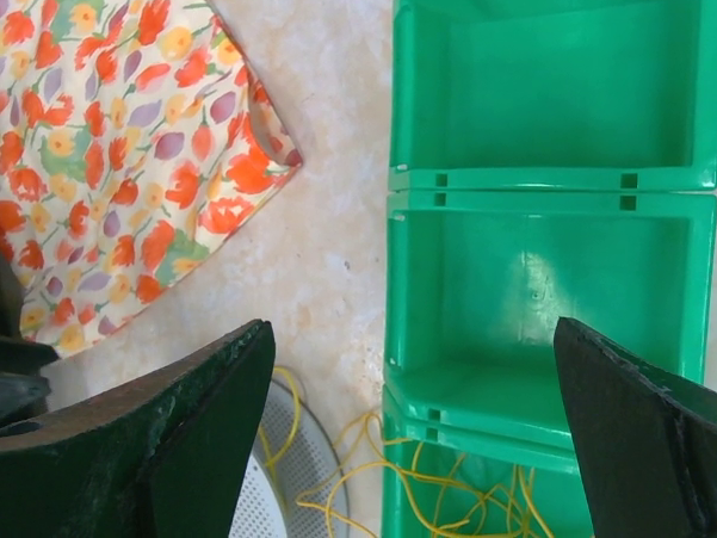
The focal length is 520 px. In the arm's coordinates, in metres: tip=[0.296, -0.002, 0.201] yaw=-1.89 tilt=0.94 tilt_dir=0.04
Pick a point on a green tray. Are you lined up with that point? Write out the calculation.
Green tray: at (562, 57)
Spot straight below the gripper: (548, 287)
Error right in the picture ~ 0.009 m
Error up in the picture ~ 0.139 m
Picture right, in the arm's axes = (cos(yaw), sin(yaw)) = (cos(-1.89), sin(-1.89)) = (-0.314, -0.949)
Picture up, in the arm's axes = (-sin(yaw), cos(yaw)) = (0.949, -0.314)
Move = error right * picture right + error up * picture up = 0.009 * (-0.314, -0.949) + 0.139 * (0.949, -0.314) = (0.129, -0.052) m
Goal = tip + move = (0.296, -0.002) + (0.129, -0.052) = (0.425, -0.054) m
Distance to move = sqrt(0.129**2 + (-0.052)**2) = 0.139 m
Lined up (within 0.02 m)? 0.139 >= 0.02, so no
